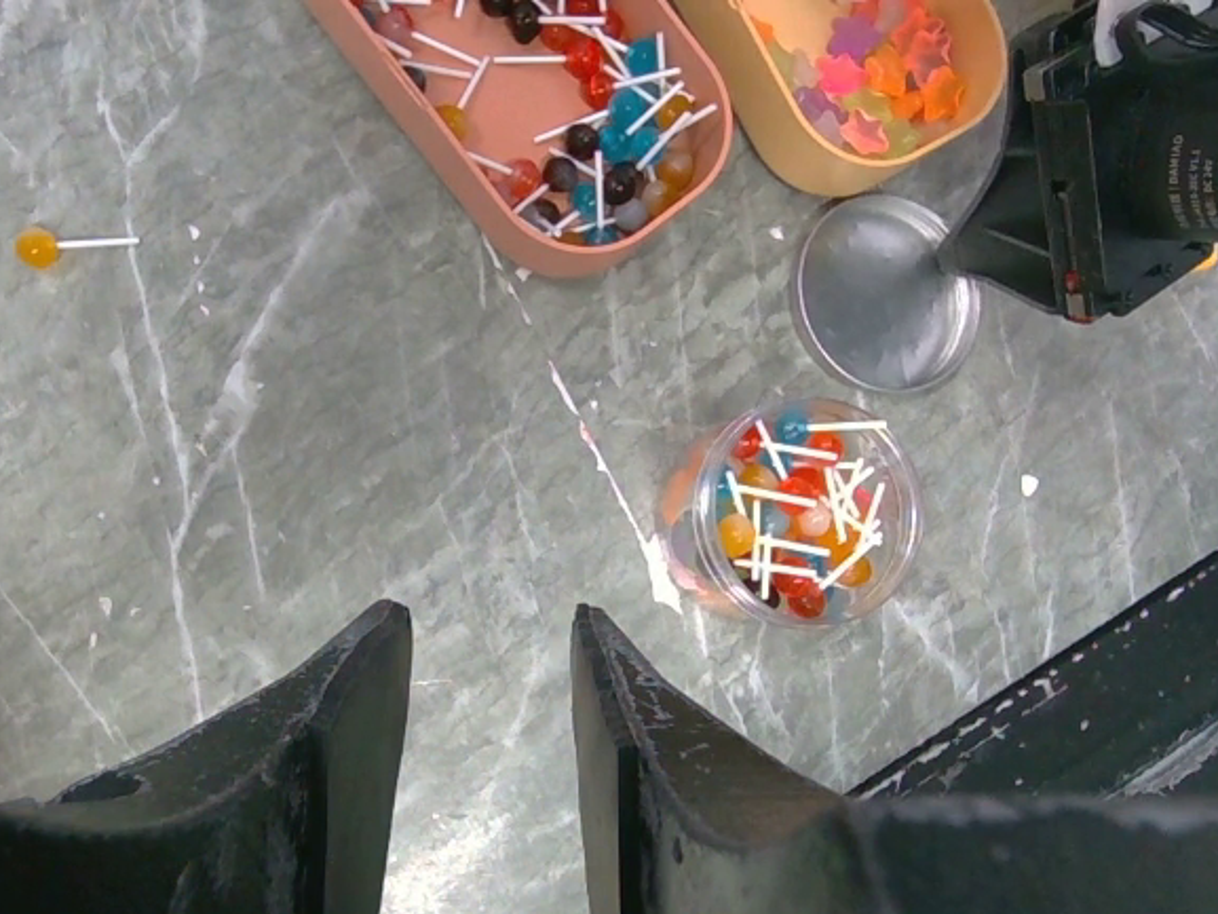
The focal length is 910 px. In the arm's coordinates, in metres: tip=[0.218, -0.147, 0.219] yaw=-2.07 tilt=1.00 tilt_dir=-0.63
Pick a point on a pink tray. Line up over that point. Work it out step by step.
Pink tray: at (518, 110)
Spot straight below the gripper: (404, 609)
Gap right in the image ≈ 0.039 m
Gap up in the image ≈ 0.199 m
Image right, in the arm's axes = (cos(yaw), sin(yaw)) = (cos(-2.07), sin(-2.07)) = (-0.479, -0.878)
Image up, in the arm's axes = (-sin(yaw), cos(yaw)) = (0.878, -0.479)
Move = gap right · image right + gap up · image up = 0.039 · (-0.479, -0.878) + 0.199 · (0.878, -0.479) = (0.156, -0.130) m
Target = tip + move = (0.218, -0.147) + (0.156, -0.130) = (0.374, -0.277) m
Length of the move = √(0.156² + (-0.130)²) = 0.203 m
Lined up to begin with (within 0.02 m)? 0.203 ≥ 0.02, so no
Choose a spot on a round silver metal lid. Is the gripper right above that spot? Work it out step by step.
Round silver metal lid: at (885, 311)
Spot straight below the gripper: (404, 609)
Gap right in the image ≈ 0.204 m
Gap up in the image ≈ 0.131 m
Image right, in the arm's axes = (cos(yaw), sin(yaw)) = (cos(-2.07), sin(-2.07)) = (-0.479, -0.878)
Image up, in the arm's axes = (-sin(yaw), cos(yaw)) = (0.878, -0.479)
Move = gap right · image right + gap up · image up = 0.204 · (-0.479, -0.878) + 0.131 · (0.878, -0.479) = (0.017, -0.242) m
Target = tip + move = (0.218, -0.147) + (0.017, -0.242) = (0.235, -0.389) m
Length of the move = √(0.017² + (-0.242)²) = 0.243 m
Lined up (within 0.02 m)? 0.243 ≥ 0.02, so no
